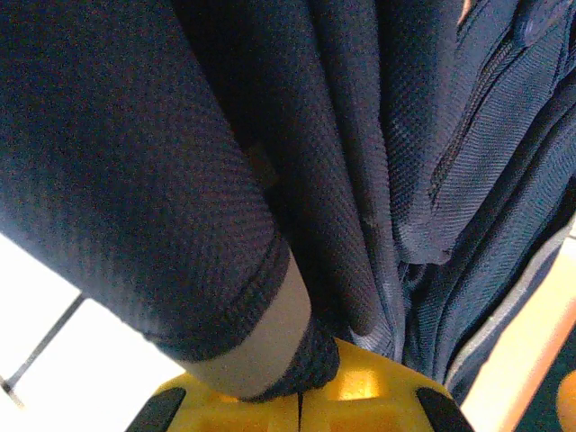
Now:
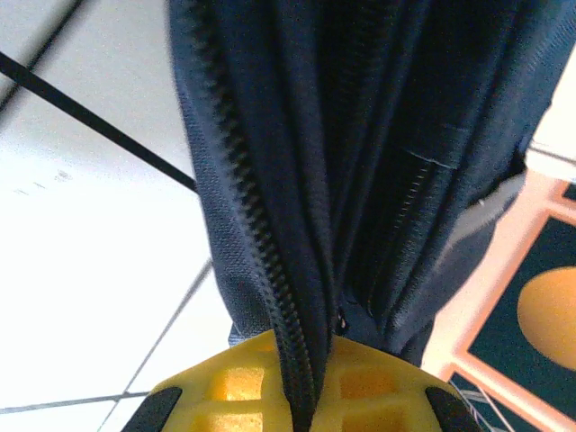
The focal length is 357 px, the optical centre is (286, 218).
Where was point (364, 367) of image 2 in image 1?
on the gripper
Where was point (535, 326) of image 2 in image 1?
out of view
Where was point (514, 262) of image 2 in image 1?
[550, 351]
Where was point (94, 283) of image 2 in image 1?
[146, 385]
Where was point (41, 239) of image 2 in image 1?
[114, 354]
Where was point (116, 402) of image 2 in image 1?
out of view
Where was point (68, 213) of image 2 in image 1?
[135, 334]
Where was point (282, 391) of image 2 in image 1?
on the gripper
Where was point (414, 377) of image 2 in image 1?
on the gripper
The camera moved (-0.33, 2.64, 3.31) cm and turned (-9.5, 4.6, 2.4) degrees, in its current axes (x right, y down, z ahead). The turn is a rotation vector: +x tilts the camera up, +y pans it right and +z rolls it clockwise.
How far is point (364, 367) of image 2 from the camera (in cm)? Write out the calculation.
In image 1: it moves with the camera, so can't triangulate
Depth by eye ~ 7.1 cm
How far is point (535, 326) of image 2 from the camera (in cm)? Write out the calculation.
In image 1: out of view, so can't triangulate
Depth by eye ~ 63.8 cm
